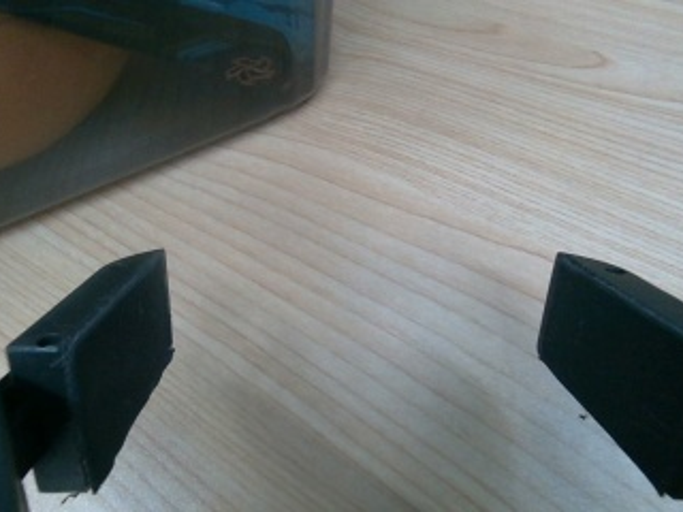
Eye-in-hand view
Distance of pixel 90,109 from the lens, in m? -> About 0.127 m from the camera.
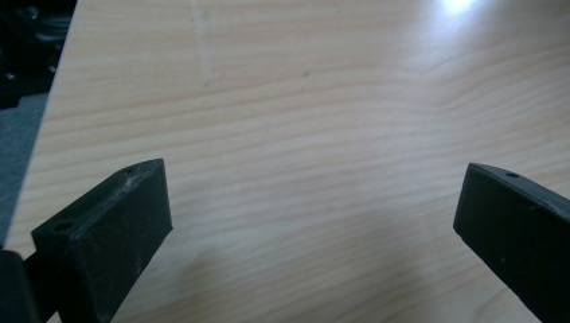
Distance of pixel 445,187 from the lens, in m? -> About 0.124 m from the camera.
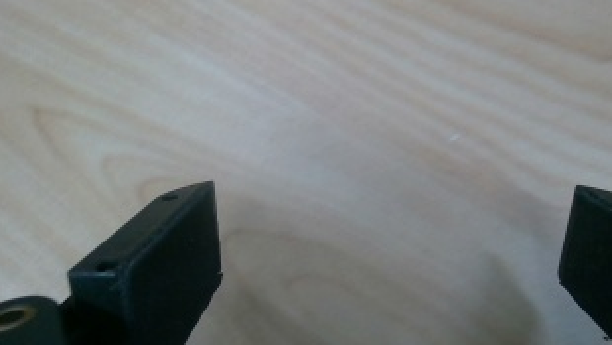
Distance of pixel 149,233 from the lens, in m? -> About 0.071 m from the camera.
